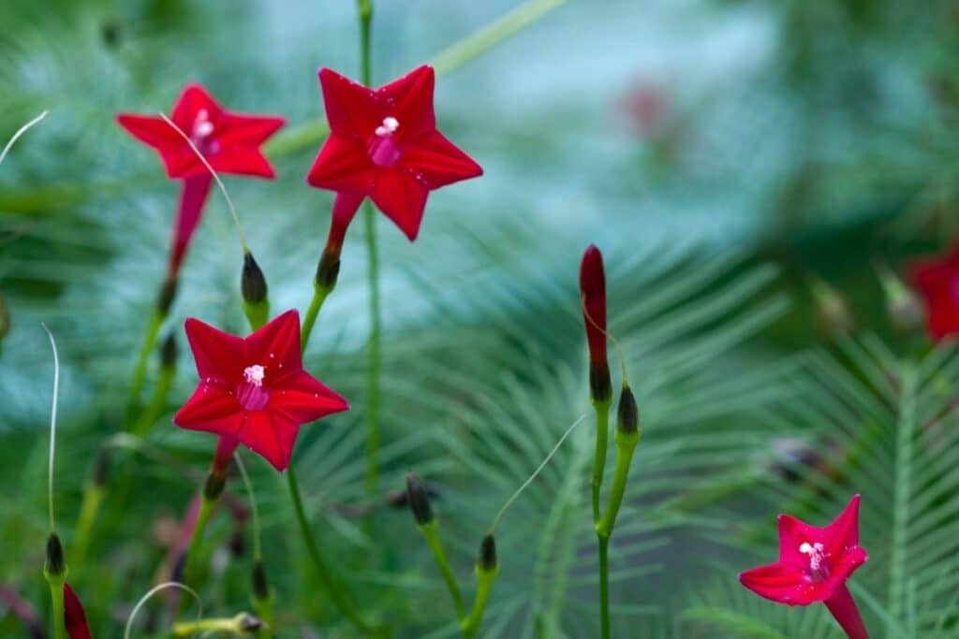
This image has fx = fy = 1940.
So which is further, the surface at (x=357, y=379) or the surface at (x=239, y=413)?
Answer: The surface at (x=357, y=379).
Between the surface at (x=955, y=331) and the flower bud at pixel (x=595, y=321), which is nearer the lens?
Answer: The flower bud at pixel (x=595, y=321).
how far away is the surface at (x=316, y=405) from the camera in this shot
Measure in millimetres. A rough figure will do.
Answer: 259 mm.
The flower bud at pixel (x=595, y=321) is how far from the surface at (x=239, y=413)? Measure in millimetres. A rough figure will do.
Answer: 49 mm.
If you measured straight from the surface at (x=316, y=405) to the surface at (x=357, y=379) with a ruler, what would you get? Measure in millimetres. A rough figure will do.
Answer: 119 mm.
